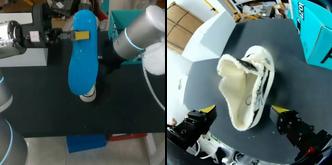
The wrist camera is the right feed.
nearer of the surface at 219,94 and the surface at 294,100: the surface at 294,100
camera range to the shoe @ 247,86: 212mm
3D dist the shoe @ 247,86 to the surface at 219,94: 144mm
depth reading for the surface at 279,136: 162mm
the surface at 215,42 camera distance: 280mm
